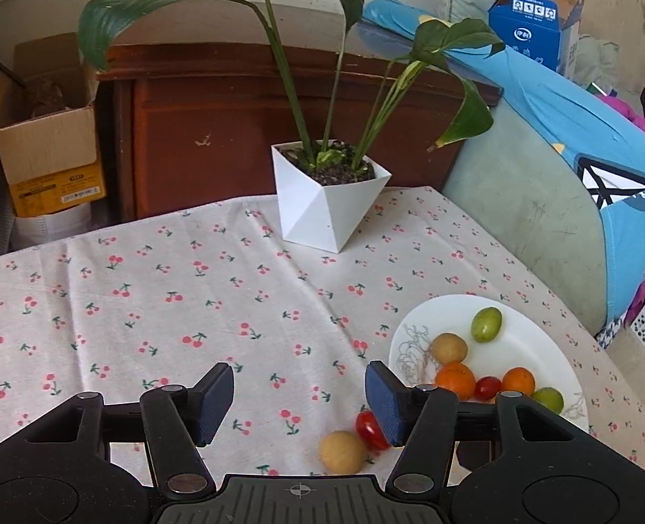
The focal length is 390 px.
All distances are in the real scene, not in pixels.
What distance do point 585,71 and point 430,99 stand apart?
0.80 meters

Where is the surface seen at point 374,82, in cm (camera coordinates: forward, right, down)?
(35.3, 5.3, -17.8)

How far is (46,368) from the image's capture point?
207 millimetres

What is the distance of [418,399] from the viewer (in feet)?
0.34

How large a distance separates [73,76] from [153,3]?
1.640 ft

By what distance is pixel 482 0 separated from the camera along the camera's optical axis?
1.852 feet

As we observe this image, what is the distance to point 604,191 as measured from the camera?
368 mm

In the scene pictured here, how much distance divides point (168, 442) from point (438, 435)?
0.06 metres

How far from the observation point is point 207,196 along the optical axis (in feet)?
1.22

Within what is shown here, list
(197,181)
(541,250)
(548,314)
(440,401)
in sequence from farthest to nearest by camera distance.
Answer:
(541,250)
(548,314)
(197,181)
(440,401)

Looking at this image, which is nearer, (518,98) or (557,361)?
(557,361)

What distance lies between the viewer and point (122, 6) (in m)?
0.15

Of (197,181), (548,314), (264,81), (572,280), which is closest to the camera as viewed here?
(264,81)

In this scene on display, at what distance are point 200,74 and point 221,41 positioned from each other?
0.03 meters

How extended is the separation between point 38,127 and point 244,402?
36.7cm

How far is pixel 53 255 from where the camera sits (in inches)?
11.07

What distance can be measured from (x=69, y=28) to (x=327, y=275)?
597 mm

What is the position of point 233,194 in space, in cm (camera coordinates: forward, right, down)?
(38.8, -9.1, -7.0)

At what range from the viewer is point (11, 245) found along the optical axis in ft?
1.26

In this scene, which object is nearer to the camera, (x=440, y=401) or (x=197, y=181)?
(x=440, y=401)

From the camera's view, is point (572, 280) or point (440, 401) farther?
point (572, 280)

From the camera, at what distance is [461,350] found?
284 millimetres

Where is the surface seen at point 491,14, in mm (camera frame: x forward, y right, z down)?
(515, 292, -424)
